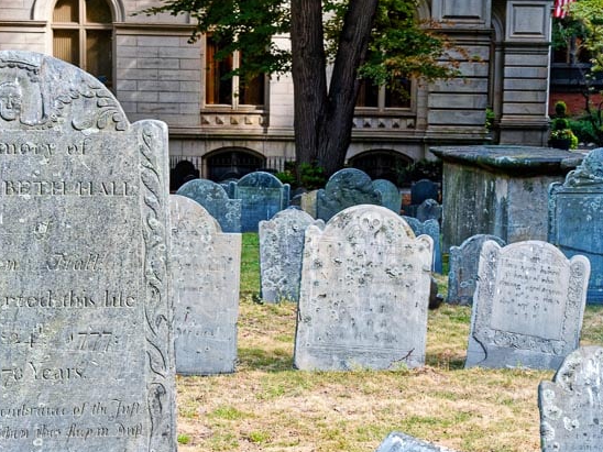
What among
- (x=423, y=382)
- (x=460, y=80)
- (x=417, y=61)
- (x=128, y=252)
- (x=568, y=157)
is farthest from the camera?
(x=460, y=80)

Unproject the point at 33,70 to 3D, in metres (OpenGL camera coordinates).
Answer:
(-1.29, 0.75, -5.55)

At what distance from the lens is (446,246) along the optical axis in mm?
17346

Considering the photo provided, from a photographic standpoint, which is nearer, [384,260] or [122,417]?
[122,417]

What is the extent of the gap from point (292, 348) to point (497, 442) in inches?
129

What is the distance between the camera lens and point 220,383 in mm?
9074

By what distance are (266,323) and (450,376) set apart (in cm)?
267

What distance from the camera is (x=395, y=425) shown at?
310 inches

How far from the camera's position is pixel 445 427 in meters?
7.82

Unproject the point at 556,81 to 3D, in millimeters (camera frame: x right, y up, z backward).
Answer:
(12503, 7068, -56946)

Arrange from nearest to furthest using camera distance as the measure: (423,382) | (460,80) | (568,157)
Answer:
(423,382), (568,157), (460,80)

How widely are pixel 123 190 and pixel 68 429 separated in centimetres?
120

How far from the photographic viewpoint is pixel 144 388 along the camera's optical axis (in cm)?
567

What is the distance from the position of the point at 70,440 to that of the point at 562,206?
848 cm

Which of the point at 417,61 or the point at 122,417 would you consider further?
the point at 417,61

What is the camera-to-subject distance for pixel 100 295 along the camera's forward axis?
5.61m

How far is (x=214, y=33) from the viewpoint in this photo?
80.3 feet

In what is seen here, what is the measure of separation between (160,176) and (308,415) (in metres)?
3.01

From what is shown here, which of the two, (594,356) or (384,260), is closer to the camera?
(594,356)

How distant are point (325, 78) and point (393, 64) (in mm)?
1642

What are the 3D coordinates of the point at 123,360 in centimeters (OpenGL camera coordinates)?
(-88, -66, -564)

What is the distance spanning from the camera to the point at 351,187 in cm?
1829

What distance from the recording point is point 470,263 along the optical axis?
40.3ft
